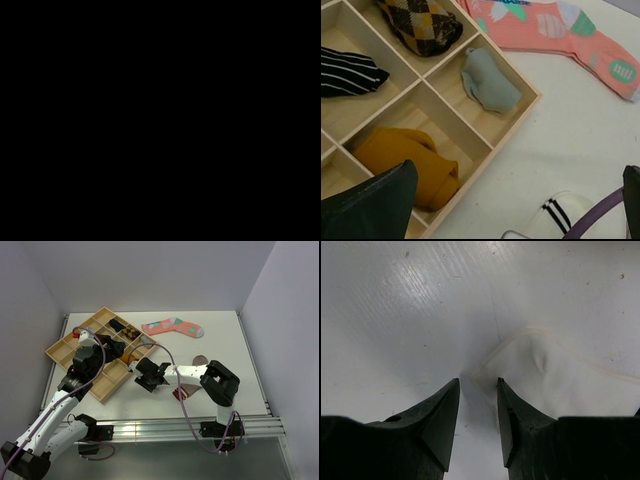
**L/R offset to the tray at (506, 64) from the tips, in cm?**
left 3.0 cm

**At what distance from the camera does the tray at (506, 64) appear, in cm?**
45.4 cm

